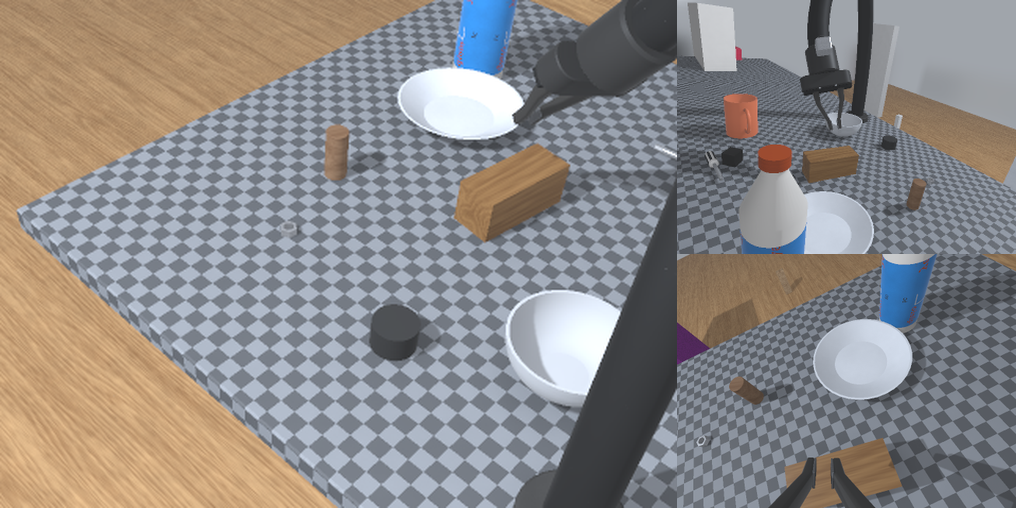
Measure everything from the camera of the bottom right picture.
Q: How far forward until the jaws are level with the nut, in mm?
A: 163mm.
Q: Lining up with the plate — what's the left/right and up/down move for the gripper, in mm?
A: Right by 66mm and up by 92mm.
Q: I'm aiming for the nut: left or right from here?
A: Left.
